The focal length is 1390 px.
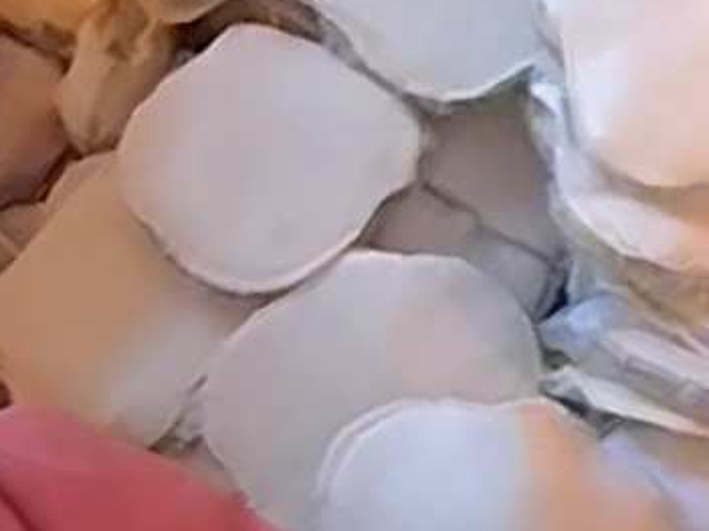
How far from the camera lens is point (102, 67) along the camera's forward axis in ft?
2.86

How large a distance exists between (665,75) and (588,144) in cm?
5.2

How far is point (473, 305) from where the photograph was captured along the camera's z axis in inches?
29.47

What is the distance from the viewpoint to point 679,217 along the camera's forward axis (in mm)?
736

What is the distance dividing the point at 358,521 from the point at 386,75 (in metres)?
0.26

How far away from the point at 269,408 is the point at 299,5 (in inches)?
9.47

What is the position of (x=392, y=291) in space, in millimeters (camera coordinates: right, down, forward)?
(20, 14, 743)

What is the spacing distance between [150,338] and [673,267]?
0.932 ft

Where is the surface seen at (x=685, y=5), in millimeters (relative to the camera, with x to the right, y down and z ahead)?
(171, -135, 727)

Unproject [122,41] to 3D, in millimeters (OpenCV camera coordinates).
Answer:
(-144, -139, 867)

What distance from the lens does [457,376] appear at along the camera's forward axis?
0.74 meters

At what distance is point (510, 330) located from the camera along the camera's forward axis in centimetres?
75.0

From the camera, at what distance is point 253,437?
0.75m

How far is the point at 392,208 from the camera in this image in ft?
2.58

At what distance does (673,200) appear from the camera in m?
0.74

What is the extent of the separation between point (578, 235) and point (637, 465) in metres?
0.12

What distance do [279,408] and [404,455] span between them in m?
0.07

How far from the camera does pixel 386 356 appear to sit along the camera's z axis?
2.414ft
